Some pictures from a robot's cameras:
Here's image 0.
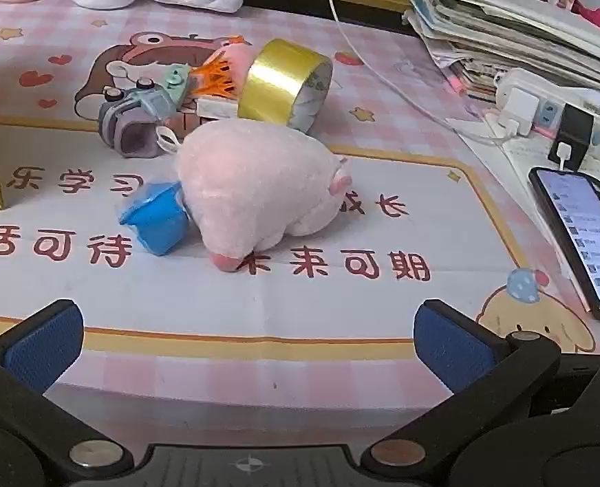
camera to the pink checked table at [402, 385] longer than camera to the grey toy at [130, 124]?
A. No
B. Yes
A. No
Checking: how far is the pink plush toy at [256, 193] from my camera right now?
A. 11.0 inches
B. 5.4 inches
A. 11.0 inches
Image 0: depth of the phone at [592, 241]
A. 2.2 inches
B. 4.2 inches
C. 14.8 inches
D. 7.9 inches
C. 14.8 inches
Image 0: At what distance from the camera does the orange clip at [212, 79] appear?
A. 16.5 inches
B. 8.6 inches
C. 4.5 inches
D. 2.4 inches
A. 16.5 inches
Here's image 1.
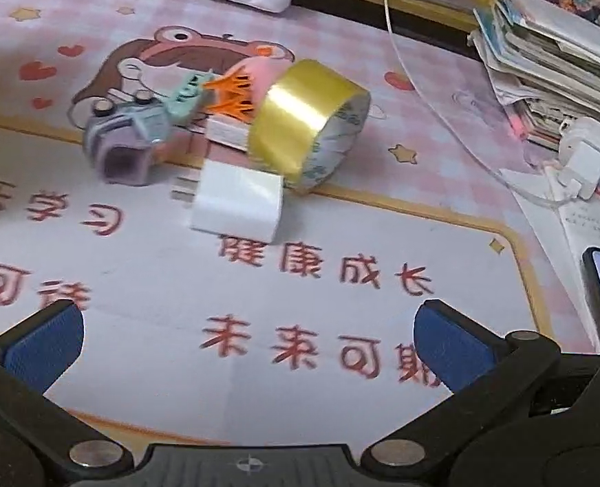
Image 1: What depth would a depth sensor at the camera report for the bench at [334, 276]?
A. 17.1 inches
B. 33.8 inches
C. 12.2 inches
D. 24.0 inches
C. 12.2 inches
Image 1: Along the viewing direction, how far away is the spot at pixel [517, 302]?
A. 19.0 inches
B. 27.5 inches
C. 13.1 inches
C. 13.1 inches
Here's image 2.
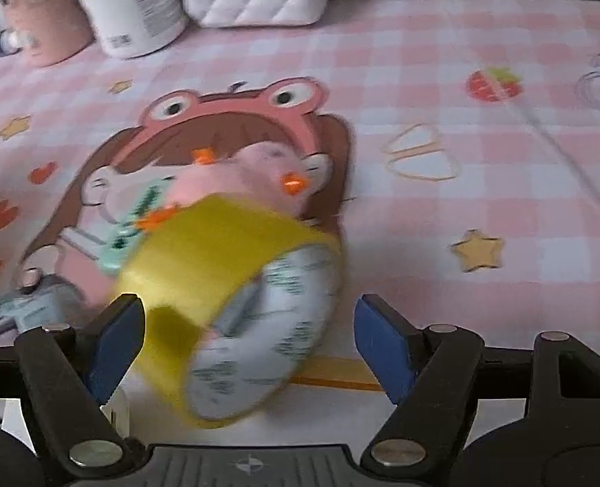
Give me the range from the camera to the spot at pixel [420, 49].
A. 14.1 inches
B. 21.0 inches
A. 14.1 inches
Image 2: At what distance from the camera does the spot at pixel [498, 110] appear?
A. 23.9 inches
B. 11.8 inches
B. 11.8 inches
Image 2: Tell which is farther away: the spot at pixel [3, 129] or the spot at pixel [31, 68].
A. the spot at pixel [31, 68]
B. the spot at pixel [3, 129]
A. the spot at pixel [31, 68]
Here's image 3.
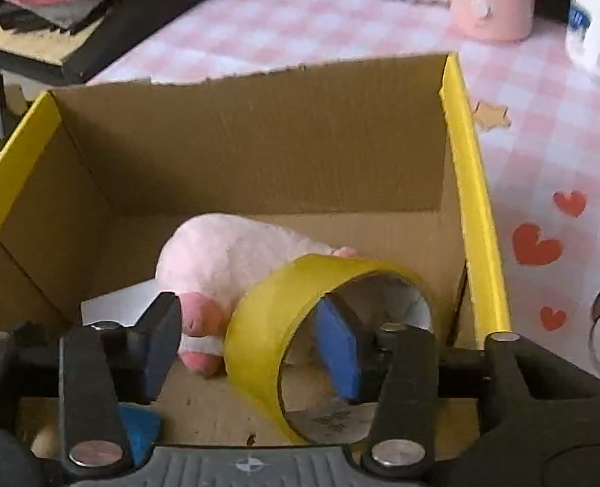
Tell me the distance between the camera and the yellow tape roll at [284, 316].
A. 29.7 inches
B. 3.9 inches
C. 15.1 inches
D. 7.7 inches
D. 7.7 inches
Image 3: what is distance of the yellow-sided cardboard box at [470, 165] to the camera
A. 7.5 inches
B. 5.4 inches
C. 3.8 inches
A. 7.5 inches
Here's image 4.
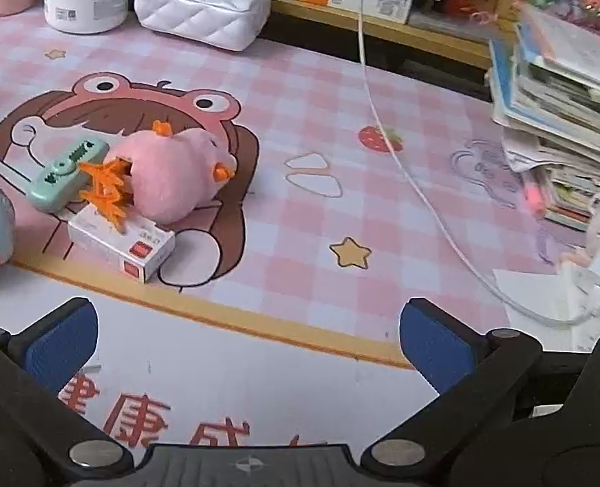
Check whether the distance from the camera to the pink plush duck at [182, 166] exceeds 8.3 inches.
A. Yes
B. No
A. Yes
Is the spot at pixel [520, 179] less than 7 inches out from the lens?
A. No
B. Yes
A. No
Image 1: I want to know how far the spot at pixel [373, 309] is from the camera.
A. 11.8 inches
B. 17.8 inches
A. 11.8 inches
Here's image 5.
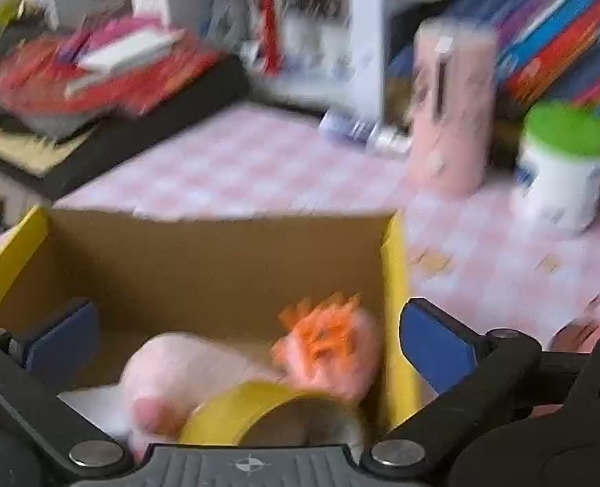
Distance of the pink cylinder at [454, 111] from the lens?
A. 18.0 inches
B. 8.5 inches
A. 18.0 inches
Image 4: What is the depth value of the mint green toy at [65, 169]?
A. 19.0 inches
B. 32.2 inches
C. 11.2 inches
C. 11.2 inches
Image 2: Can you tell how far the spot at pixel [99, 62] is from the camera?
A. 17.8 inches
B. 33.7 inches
A. 17.8 inches
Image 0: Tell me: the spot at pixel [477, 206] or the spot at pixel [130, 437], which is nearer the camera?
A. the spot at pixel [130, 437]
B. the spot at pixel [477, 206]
A. the spot at pixel [130, 437]
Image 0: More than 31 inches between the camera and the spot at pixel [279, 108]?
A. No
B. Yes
A. No
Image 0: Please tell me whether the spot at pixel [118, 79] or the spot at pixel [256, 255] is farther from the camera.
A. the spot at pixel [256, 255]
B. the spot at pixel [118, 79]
B. the spot at pixel [118, 79]
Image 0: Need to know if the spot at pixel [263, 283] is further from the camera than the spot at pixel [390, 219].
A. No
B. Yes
A. No
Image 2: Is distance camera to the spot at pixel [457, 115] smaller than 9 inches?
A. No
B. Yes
A. No
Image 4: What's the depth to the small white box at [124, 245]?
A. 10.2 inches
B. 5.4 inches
A. 10.2 inches
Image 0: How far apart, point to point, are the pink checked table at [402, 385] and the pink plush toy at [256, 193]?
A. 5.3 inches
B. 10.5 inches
A. 5.3 inches
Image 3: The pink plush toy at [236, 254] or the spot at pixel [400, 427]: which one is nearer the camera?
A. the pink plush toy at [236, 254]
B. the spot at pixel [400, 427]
B. the spot at pixel [400, 427]
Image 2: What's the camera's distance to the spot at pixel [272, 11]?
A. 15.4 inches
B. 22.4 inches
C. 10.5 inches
A. 15.4 inches
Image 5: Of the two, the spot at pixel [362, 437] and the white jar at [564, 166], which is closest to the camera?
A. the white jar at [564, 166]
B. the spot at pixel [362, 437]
B. the spot at pixel [362, 437]
